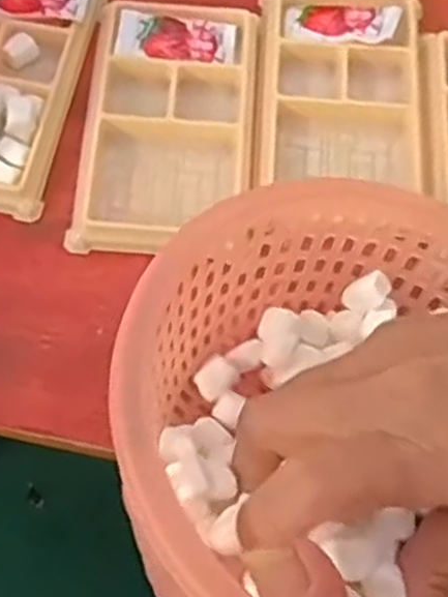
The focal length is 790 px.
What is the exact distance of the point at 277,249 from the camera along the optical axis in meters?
0.298

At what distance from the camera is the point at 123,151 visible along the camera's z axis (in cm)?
37.3

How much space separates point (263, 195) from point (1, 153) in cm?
14.2

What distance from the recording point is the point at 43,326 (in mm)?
337

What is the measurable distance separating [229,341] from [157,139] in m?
0.114

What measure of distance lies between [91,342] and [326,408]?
5.20 inches

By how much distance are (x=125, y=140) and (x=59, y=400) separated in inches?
5.02

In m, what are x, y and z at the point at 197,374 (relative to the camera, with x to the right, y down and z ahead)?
(-0.010, 0.029, 0.299)

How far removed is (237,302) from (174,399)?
0.150 ft

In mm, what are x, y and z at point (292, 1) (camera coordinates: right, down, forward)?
(34, -147, 412)

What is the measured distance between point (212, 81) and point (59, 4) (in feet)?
0.271

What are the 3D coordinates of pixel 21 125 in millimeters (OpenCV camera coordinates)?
(-91, -77, 359)

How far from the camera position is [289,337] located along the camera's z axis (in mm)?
289

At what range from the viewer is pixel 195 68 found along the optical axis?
38.7cm

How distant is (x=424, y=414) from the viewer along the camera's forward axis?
225 millimetres

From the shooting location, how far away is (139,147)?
37.2 cm

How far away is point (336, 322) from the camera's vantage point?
308mm

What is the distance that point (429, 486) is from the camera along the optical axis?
0.218m
